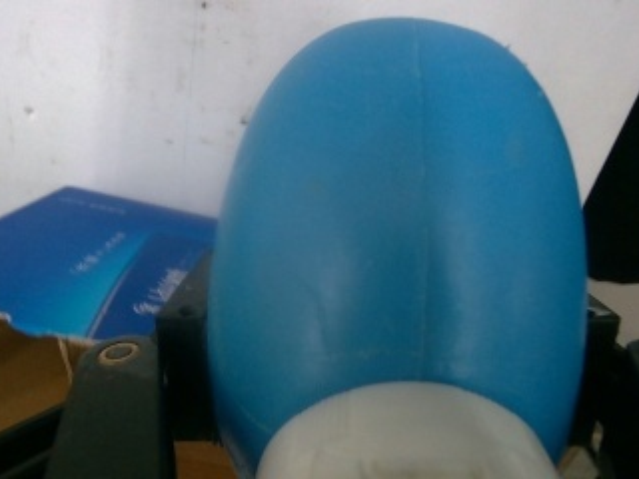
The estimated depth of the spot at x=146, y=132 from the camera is 31.1 cm.
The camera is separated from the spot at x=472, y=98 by 7.0 cm.
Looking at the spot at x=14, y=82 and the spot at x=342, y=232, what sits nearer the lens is the spot at x=342, y=232.
